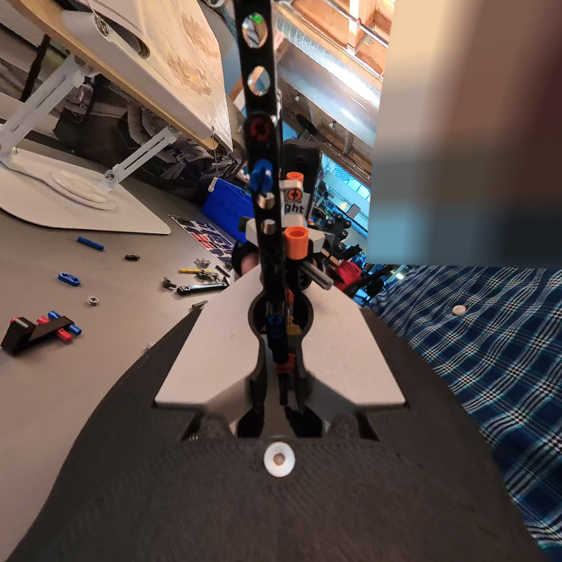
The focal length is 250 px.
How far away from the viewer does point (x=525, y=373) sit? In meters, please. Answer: Point (x=525, y=373) sits about 0.156 m away.
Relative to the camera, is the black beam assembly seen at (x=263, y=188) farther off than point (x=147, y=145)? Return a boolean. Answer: false
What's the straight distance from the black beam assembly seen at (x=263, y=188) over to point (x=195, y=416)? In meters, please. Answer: approx 0.063 m
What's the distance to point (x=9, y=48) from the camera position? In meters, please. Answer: About 3.190 m from the camera.
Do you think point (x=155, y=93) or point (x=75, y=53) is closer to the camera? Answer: Point (x=75, y=53) sits closer.
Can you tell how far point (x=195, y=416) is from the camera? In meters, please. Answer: It's 0.060 m away.
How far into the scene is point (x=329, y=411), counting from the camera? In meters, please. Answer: Roughly 0.067 m from the viewpoint.
